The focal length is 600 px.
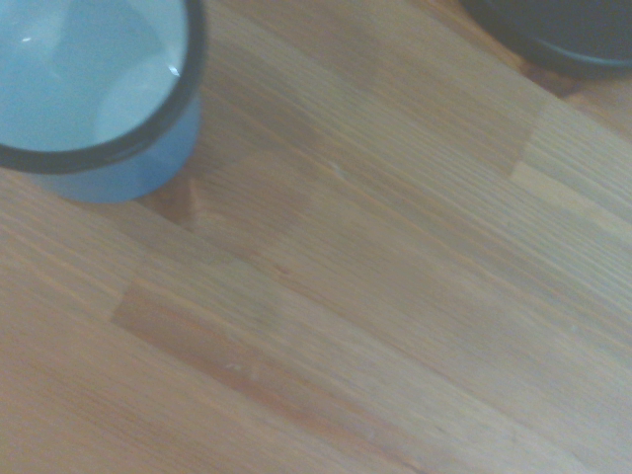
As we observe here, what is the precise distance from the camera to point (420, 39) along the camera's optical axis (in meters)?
0.274

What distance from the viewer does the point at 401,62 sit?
271 mm

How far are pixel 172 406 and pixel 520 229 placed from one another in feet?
0.555

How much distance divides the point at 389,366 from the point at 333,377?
0.081ft

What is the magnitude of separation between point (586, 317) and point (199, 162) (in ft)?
0.605

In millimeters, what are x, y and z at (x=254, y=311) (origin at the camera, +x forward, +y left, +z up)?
(248, 24, -28)

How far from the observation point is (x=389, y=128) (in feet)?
0.876

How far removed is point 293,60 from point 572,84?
5.19 inches

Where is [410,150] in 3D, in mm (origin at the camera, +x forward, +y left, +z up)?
(268, -43, 42)

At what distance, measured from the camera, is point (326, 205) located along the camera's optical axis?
258 mm

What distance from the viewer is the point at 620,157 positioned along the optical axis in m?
0.283

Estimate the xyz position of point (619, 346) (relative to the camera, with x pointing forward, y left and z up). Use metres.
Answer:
(0.273, -0.139, -0.046)

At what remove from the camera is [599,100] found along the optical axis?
28.5 centimetres

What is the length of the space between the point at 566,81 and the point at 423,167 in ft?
0.272

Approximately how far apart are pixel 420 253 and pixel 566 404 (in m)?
0.093

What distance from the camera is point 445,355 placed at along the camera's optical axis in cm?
25.9

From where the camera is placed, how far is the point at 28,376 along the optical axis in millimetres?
231

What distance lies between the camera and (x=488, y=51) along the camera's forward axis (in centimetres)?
27.8
